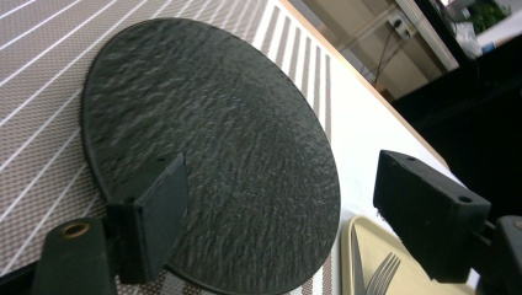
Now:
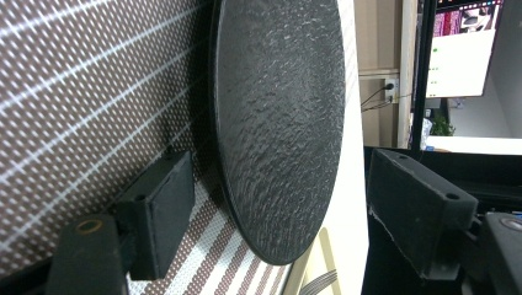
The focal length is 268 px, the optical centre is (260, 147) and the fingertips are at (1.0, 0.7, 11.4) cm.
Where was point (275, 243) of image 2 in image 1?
[274, 274]
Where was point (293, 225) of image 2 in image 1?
[299, 243]
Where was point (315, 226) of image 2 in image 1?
[331, 229]
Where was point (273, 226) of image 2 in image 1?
[267, 259]
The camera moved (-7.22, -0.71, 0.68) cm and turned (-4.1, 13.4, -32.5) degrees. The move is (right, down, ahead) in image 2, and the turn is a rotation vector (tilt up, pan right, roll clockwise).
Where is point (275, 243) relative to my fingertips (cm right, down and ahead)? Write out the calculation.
Same point in image 1: (274, 274)
Lens distortion: small
Without the rotation = (274, 274) rotated by (4.1, -13.4, 32.5) degrees = (148, 227)
Parallax in x = 148 - 275 = -127 px
Pixels from centre = 148 - 260 = -112 px
Depth = (focal length * move right - pixels from centre * move ahead) / parallax = (268 * (-7.22) - (-112) * 0.68) / (-127) = (-1934.96 - (-76.16)) / (-127) = -1858.8 / (-127) = 14.6 cm
Right of the camera = (x - centre x) * depth / focal length = (275 - 260) * 14.6 / 268 = 0.8 cm
Down from the camera = (y - centre y) * depth / focal length = (243 - 147) * 14.6 / 268 = 5.2 cm
From the fingertips = (right, down, depth) - fingertips = (0.8, 5.2, 14.6) - (1.0, 0.7, 11.4) = (-0.2, 4.5, 3.2) cm
Between the fingers? no
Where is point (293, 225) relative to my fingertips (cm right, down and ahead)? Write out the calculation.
Same point in image 1: (299, 243)
Lens distortion: small
Without the rotation = (299, 243) rotated by (4.1, -13.4, 32.5) degrees = (187, 213)
Parallax in x = 187 - 293 = -106 px
Pixels from centre = 187 - 260 = -73 px
Depth = (focal length * move right - pixels from centre * move ahead) / parallax = (268 * (-7.22) - (-73) * 0.68) / (-106) = (-1934.96 - (-49.64)) / (-106) = -1885.32 / (-106) = 17.8 cm
Right of the camera = (x - centre x) * depth / focal length = (293 - 260) * 17.8 / 268 = 2.2 cm
Down from the camera = (y - centre y) * depth / focal length = (225 - 147) * 17.8 / 268 = 5.2 cm
From the fingertips = (right, down, depth) - fingertips = (2.2, 5.2, 17.8) - (1.0, 0.7, 11.4) = (1.2, 4.5, 6.4) cm
Between the fingers? no
